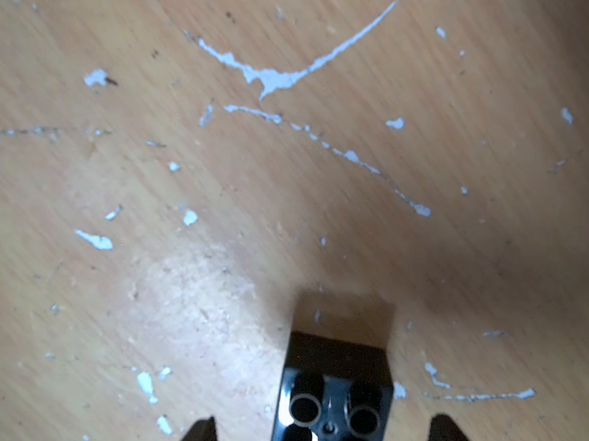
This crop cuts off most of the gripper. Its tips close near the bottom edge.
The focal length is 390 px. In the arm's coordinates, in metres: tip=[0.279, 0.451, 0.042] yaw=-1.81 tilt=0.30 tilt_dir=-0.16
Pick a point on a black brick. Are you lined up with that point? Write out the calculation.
Black brick: at (331, 409)
Going straight down, the gripper lands at: (315, 418)
Gap right in the picture ≈ 0.004 m
Gap up in the picture ≈ 0.000 m
Picture right, in the arm's axes = (cos(yaw), sin(yaw)) = (cos(-1.81), sin(-1.81)) = (-0.237, -0.972)
Picture up, in the arm's axes = (-sin(yaw), cos(yaw)) = (0.972, -0.237)
Move = gap right × picture right + gap up × picture up = 0.004 × (-0.237, -0.972) + 0.000 × (0.972, -0.237) = (-0.001, -0.004) m
New position = tip + move = (0.279, 0.451) + (-0.001, -0.004) = (0.278, 0.447) m
Length of the move = √((-0.001)² + (-0.004)²) = 0.004 m
Lined up (within 0.02 m)? 0.004 < 0.02, so yes
